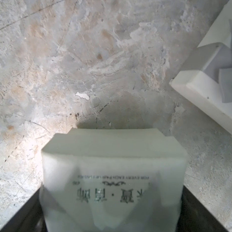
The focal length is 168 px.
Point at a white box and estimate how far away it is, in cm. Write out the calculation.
Pixel: (111, 156)
Opposite edges: (40, 189), (182, 189)
Size in pixels = 182 - 40 = 142 px
True size ≈ 6.9 cm
Depth = focal length · true size / size in pixels = 168 · 6.9 / 142 = 8.2 cm
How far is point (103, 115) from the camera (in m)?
0.146
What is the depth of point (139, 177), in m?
0.079
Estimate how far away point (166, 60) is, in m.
0.142
